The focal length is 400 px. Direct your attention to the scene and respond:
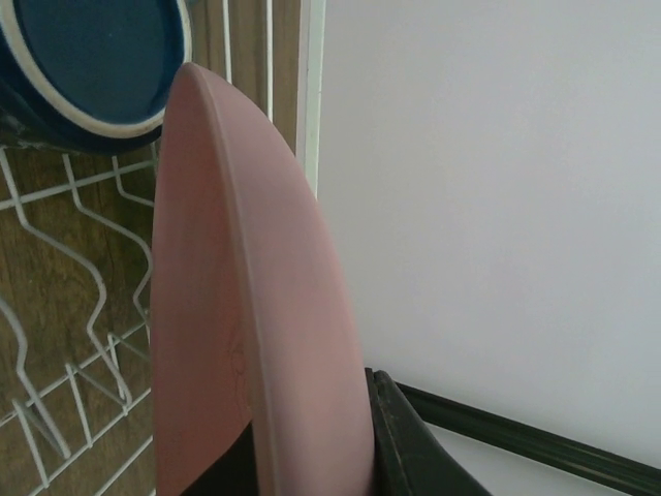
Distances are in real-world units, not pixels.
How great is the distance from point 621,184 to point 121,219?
0.45m

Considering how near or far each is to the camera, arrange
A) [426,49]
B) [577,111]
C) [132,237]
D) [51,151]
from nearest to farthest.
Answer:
[51,151] < [132,237] < [577,111] < [426,49]

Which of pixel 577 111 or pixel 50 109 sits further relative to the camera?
pixel 577 111

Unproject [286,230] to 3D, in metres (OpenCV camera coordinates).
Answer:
(-0.008, -0.003, 0.073)

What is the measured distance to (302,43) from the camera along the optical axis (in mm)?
464

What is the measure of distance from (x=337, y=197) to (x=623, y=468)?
48.4cm

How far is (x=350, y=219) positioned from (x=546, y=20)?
0.29 metres

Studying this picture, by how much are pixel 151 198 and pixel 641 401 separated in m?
0.57

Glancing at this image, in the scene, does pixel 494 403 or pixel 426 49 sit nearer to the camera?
pixel 426 49

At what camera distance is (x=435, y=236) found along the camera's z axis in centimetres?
49.1

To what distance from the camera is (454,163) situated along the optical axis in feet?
1.48

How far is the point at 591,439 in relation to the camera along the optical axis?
0.51 meters

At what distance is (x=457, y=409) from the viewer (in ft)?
1.80

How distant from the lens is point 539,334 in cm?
48.5

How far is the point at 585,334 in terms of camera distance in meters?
0.46

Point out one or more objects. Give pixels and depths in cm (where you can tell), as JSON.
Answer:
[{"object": "pink plate", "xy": [237, 310]}, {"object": "dark blue mug", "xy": [94, 62], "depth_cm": 12.6}]

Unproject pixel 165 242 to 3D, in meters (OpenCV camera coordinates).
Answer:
(-0.079, -0.003, 0.195)

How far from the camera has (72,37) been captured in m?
0.12
